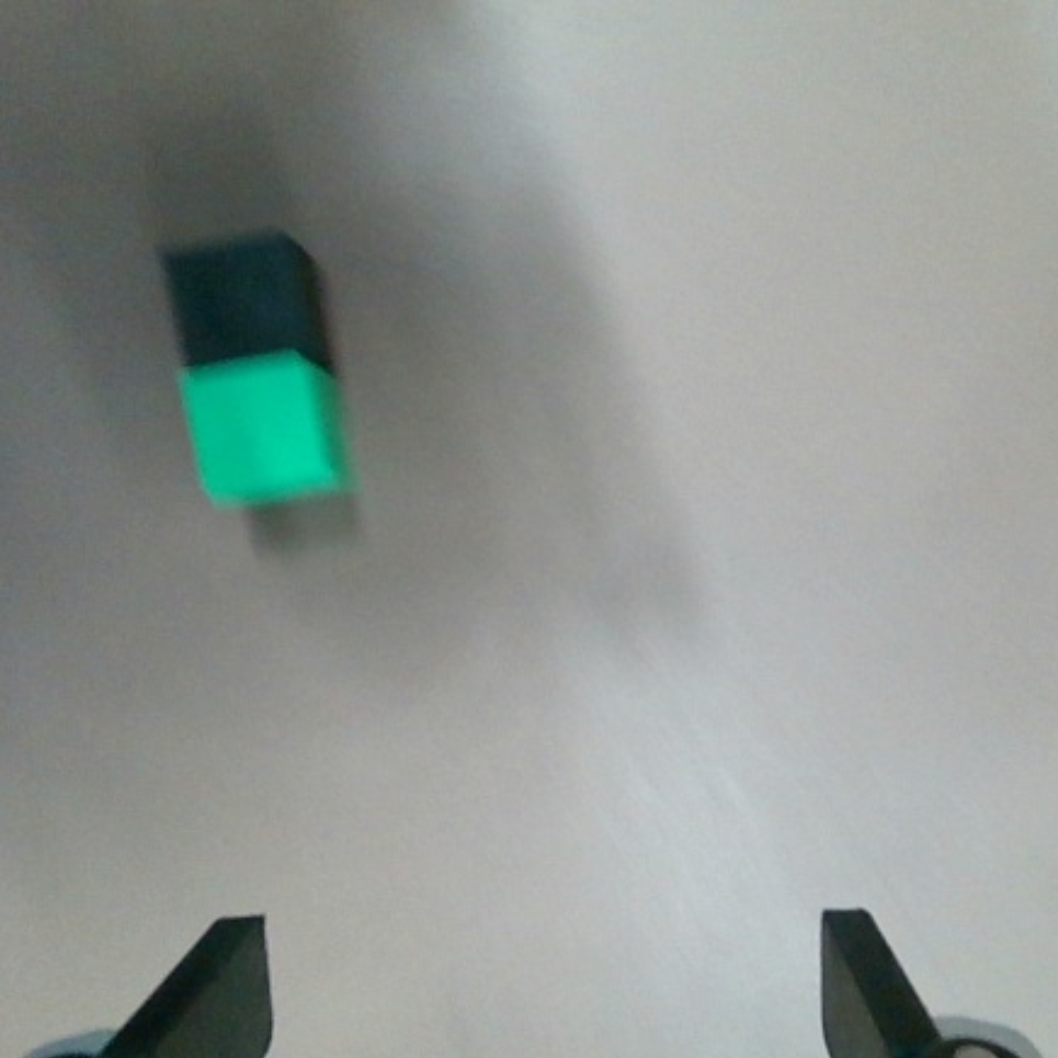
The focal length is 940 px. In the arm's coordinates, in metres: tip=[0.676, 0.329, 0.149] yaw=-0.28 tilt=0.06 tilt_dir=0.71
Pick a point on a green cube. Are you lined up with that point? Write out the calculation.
Green cube: at (265, 413)
Going straight down, the gripper lands at: (555, 743)
Offset right in the image ≈ -0.076 m
Offset up in the image ≈ 0.102 m
Image right, in the arm's axes = (cos(yaw), sin(yaw)) = (cos(-0.28), sin(-0.28)) = (0.961, -0.276)
Image up, in the arm's axes = (-sin(yaw), cos(yaw)) = (0.276, 0.961)
Move = offset right × image right + offset up × image up = -0.076 × (0.961, -0.276) + 0.102 × (0.276, 0.961) = (-0.045, 0.119) m
Goal = tip + move = (0.676, 0.329) + (-0.045, 0.119) = (0.631, 0.448) m
Distance to move = √((-0.045)² + 0.119²) = 0.127 m
Lined up (within 0.02 m)? 0.127 ≥ 0.02, so no
